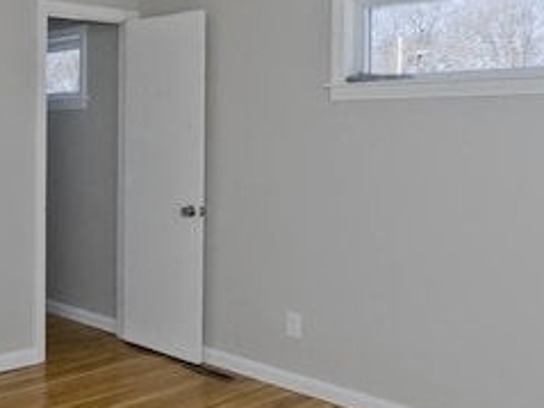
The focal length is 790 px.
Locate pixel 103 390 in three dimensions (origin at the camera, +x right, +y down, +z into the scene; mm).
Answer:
(-889, 987, 4112)

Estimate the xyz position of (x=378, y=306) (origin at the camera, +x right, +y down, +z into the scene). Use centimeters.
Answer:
(48, 49, 400)

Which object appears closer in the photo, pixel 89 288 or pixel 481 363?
pixel 481 363

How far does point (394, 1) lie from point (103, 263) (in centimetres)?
266

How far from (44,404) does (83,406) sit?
20 centimetres

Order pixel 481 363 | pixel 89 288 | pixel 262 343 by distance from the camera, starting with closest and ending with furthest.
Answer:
1. pixel 481 363
2. pixel 262 343
3. pixel 89 288

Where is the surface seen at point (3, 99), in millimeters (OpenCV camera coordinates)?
(-1496, -587, 4207)

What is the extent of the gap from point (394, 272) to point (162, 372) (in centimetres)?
145

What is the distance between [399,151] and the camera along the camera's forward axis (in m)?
3.89

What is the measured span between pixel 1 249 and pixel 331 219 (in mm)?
1815

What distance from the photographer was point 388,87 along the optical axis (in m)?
3.88

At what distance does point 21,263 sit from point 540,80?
2.78m

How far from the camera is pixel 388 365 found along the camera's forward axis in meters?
3.98

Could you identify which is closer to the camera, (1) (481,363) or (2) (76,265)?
(1) (481,363)

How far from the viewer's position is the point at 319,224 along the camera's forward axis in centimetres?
419

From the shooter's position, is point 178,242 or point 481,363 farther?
point 178,242

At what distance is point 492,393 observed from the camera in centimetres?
368

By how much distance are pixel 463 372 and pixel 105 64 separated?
300 centimetres

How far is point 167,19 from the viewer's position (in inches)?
181

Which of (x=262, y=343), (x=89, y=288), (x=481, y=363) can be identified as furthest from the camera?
(x=89, y=288)

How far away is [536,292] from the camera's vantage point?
11.6 ft

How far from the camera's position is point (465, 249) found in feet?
12.2

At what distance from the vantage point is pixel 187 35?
451 centimetres
